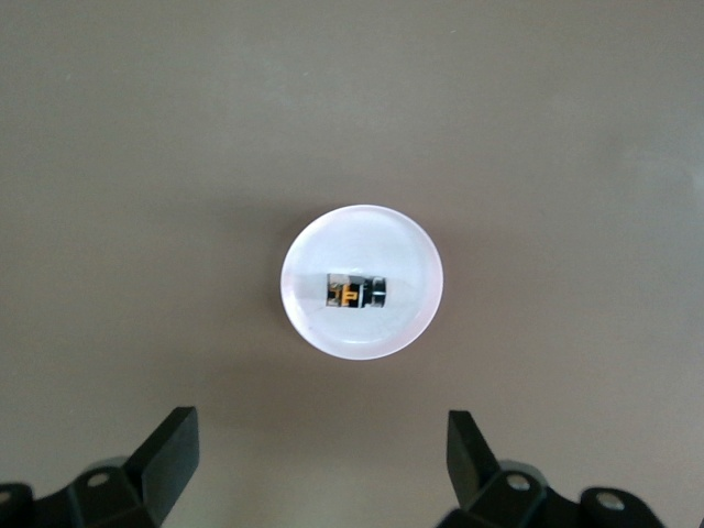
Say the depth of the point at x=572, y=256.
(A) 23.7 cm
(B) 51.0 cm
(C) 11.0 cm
B
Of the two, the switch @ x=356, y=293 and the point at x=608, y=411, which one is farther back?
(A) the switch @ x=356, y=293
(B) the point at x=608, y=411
B
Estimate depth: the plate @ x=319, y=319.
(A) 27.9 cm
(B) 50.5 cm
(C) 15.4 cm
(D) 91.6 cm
B
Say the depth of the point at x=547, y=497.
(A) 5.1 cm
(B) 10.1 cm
B
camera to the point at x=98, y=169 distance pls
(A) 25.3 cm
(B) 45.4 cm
B
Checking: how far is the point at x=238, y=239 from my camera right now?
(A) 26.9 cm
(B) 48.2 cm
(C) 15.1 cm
B
